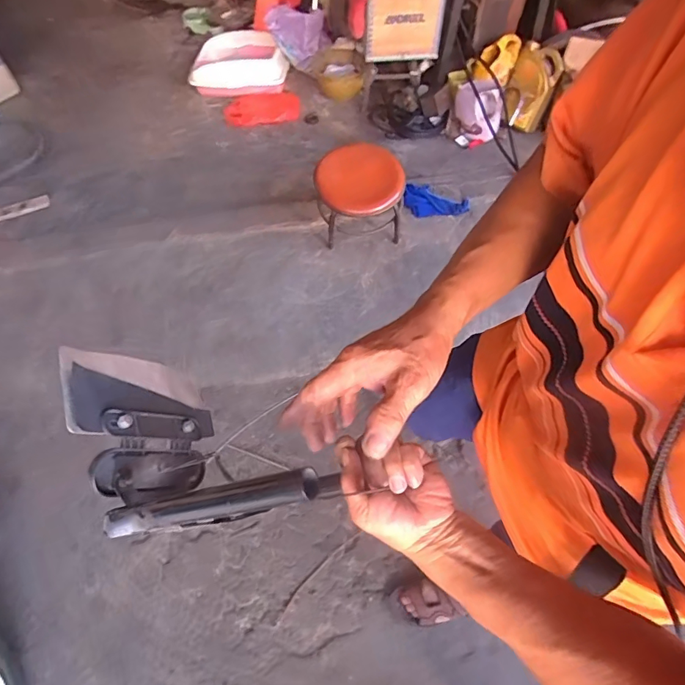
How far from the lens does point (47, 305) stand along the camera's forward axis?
145.9cm

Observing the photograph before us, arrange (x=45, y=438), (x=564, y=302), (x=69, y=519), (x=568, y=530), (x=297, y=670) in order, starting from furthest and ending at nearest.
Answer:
(x=45, y=438), (x=69, y=519), (x=297, y=670), (x=568, y=530), (x=564, y=302)

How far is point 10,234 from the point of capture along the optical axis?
1.489 metres

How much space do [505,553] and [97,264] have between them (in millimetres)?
1544

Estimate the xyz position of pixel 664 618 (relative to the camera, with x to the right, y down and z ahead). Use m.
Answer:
(0.301, 0.258, 0.416)

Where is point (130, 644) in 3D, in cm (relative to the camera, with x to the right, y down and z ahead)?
(-51.7, 73.7, 108.6)

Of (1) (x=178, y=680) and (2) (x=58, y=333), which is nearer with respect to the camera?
(1) (x=178, y=680)

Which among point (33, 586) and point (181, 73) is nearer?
point (33, 586)

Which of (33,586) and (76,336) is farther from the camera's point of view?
(76,336)

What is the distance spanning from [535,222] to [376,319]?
1107mm

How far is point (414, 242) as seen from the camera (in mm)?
1549

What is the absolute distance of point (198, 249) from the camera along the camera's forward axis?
5.018 ft

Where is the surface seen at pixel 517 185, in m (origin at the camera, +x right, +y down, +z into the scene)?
(0.149, -0.134, 0.379)

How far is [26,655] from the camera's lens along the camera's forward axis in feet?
3.469

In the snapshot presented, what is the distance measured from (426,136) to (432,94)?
0.616 feet

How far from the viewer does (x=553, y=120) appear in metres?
0.353

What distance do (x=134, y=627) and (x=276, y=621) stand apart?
0.354 meters

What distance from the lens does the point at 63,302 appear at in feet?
4.816

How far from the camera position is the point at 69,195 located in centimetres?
167.4

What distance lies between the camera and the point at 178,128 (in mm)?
1945

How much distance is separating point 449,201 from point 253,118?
97.7 cm

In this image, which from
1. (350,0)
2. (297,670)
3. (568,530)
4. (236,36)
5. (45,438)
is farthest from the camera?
(236,36)

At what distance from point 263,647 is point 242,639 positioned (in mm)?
56
